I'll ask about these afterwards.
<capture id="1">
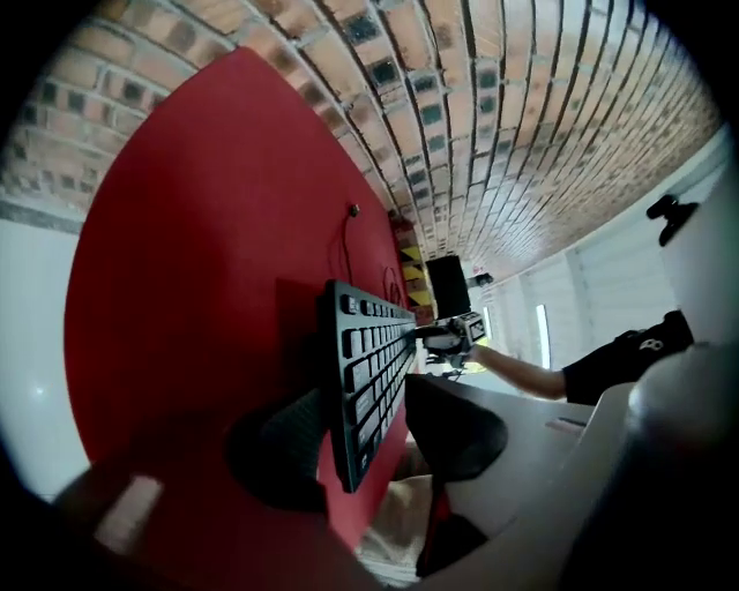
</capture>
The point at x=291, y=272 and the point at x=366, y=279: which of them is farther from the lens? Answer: point at x=366, y=279
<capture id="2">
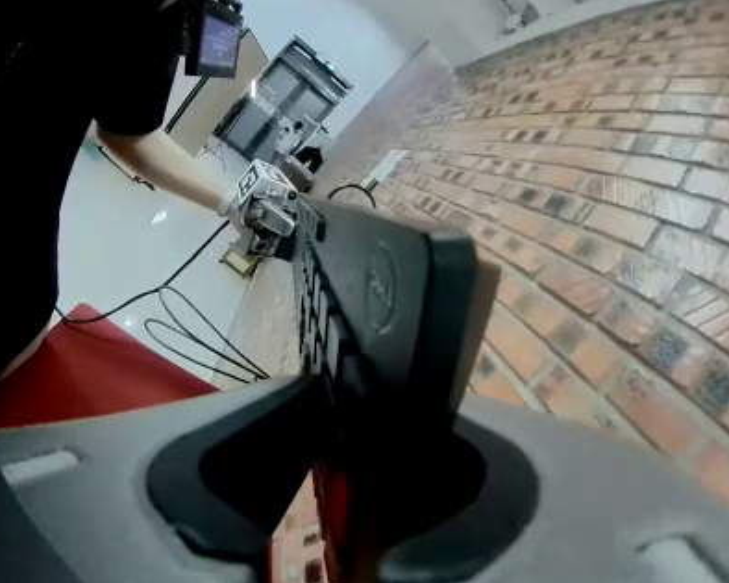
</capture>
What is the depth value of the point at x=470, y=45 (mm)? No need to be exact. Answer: 1253
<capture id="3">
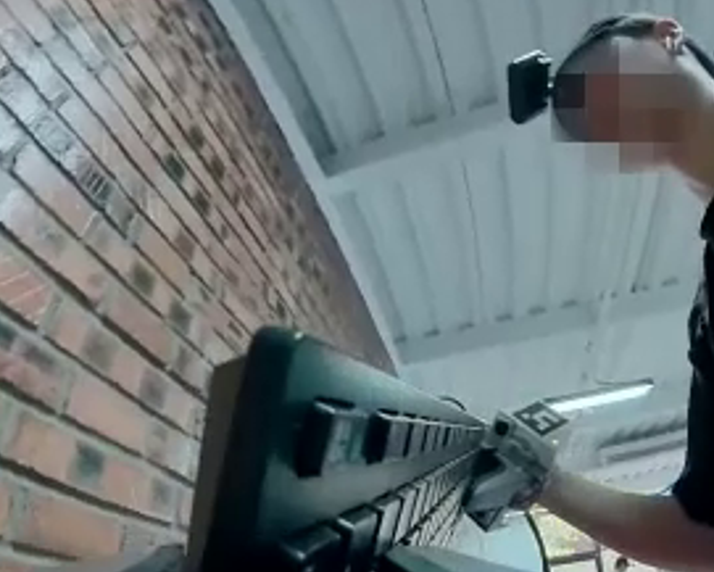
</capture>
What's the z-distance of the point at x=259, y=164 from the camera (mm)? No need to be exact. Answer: 994
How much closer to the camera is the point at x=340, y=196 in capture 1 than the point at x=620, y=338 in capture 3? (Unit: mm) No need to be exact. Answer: 2794
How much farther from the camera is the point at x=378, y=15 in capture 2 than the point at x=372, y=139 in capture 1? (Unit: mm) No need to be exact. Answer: 3795
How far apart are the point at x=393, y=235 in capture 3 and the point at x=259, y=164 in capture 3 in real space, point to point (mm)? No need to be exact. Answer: 1328
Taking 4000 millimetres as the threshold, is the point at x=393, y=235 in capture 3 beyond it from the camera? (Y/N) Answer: N
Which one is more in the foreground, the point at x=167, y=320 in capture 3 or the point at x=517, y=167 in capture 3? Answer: point at x=167, y=320 in capture 3
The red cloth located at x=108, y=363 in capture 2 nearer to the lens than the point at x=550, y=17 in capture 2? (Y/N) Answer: Y
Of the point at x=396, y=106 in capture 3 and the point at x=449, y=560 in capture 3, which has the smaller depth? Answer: point at x=449, y=560 in capture 3
